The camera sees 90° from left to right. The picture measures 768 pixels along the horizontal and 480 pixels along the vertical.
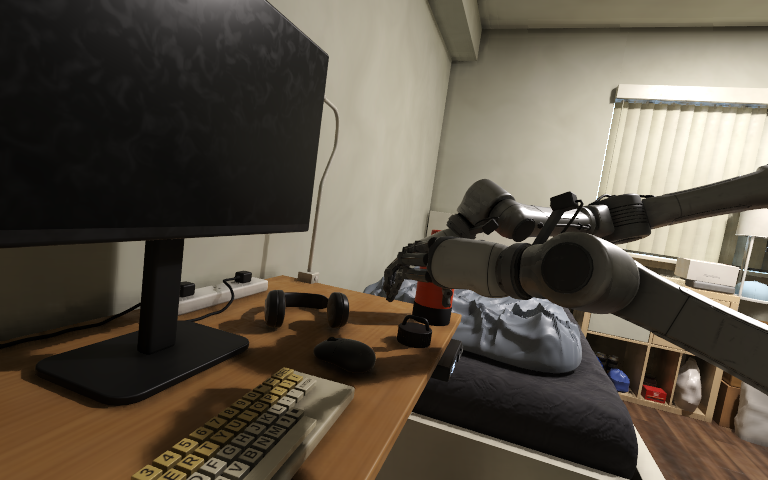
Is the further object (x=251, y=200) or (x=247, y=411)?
(x=251, y=200)

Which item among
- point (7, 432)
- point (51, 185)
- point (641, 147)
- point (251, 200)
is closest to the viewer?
point (51, 185)

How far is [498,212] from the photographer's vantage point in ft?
2.285

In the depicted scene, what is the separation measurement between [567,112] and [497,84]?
571mm

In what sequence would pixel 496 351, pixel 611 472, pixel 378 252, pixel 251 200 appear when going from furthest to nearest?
pixel 378 252, pixel 496 351, pixel 611 472, pixel 251 200

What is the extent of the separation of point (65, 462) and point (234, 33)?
52.2 cm

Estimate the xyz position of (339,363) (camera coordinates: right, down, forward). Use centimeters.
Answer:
(-7.0, 19.5, 60.7)

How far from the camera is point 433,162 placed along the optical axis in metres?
3.109

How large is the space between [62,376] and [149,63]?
38.5 cm

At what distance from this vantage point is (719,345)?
0.329 meters

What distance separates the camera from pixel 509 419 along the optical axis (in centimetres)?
112.6

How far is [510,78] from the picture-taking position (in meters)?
2.998

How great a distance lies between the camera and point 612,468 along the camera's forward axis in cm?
104.0

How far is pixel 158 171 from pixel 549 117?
9.922 ft

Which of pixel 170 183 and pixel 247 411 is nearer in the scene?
pixel 247 411

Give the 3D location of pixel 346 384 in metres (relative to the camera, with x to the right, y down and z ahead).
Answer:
(-0.055, 0.214, 0.569)

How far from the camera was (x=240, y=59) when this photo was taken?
1.783 feet

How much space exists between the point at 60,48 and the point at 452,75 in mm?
3151

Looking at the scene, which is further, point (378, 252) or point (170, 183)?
point (378, 252)

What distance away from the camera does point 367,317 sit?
90.7 cm

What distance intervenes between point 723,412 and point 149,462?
2995mm

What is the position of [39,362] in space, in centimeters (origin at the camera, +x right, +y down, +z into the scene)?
(-43.9, 15.6, 49.1)

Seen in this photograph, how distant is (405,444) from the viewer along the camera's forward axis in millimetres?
1176
